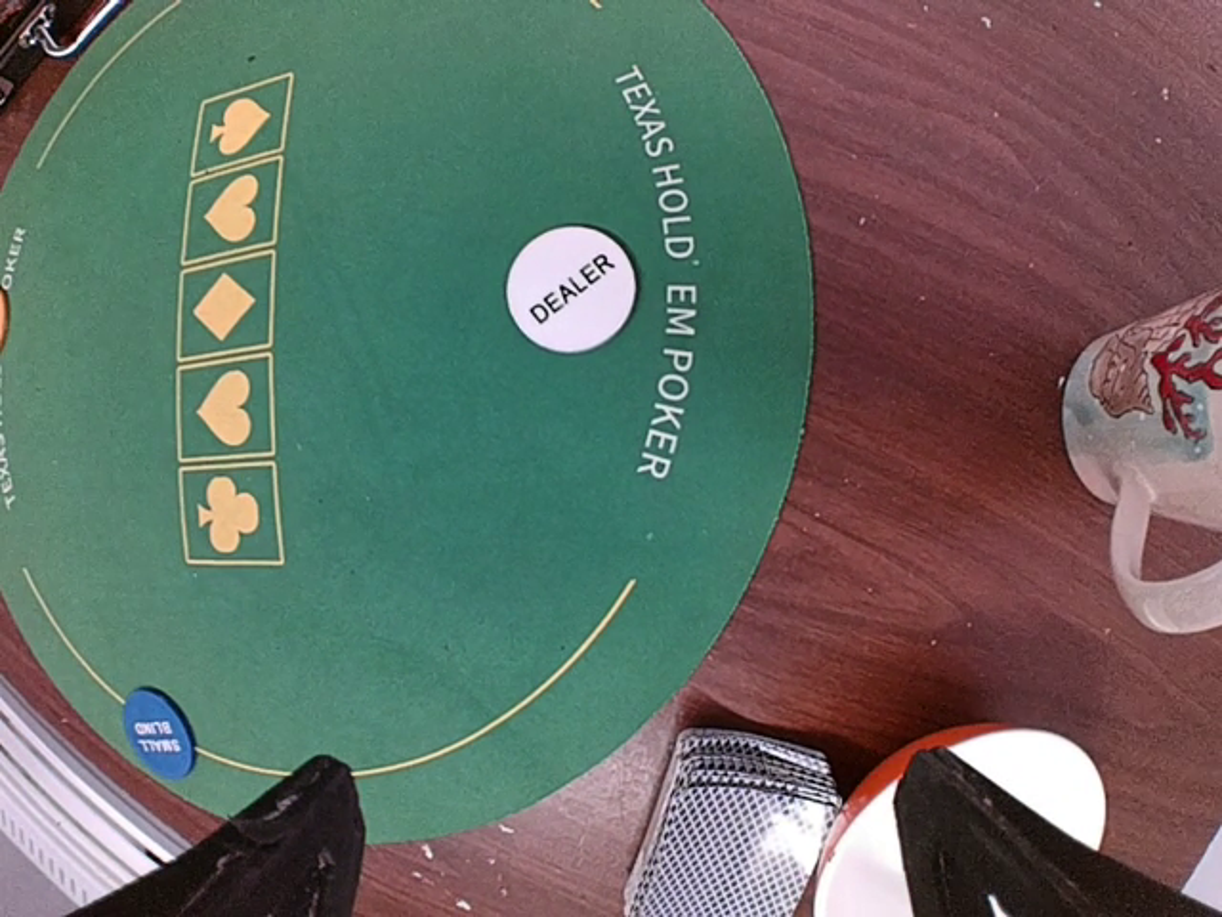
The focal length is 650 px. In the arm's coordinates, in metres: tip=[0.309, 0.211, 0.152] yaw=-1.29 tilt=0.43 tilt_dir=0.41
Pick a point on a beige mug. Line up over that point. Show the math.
Beige mug: pixel (1156, 430)
Spot straight below the gripper: (651, 611)
Gap right in the image ≈ 0.168 m
Gap up in the image ≈ 0.061 m
Image right, in the arm's axes = (cos(yaw), sin(yaw)) = (cos(-1.29), sin(-1.29)) = (0.277, -0.961)
Image up, in the arm's axes = (-sin(yaw), cos(yaw)) = (0.961, 0.277)
Move = gap right × image right + gap up × image up = 0.168 × (0.277, -0.961) + 0.061 × (0.961, 0.277) = (0.105, -0.145) m
Target = tip + move = (0.309, 0.211) + (0.105, -0.145) = (0.414, 0.066) m
Distance to move = √(0.105² + (-0.145)²) = 0.179 m
Lined up to begin with (within 0.02 m)? 0.179 ≥ 0.02, so no
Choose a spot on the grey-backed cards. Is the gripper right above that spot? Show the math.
Grey-backed cards: pixel (736, 824)
Spot straight below the gripper: (651, 611)
Gap right in the image ≈ 0.030 m
Gap up in the image ≈ -0.079 m
Image right, in the arm's axes = (cos(yaw), sin(yaw)) = (cos(-1.29), sin(-1.29)) = (0.277, -0.961)
Image up, in the arm's axes = (-sin(yaw), cos(yaw)) = (0.961, 0.277)
Move = gap right × image right + gap up × image up = 0.030 × (0.277, -0.961) + (-0.079) × (0.961, 0.277) = (-0.068, -0.051) m
Target = tip + move = (0.309, 0.211) + (-0.068, -0.051) = (0.241, 0.160) m
Distance to move = √((-0.068)² + (-0.051)²) = 0.085 m
Lined up (within 0.02 m)? 0.085 ≥ 0.02, so no
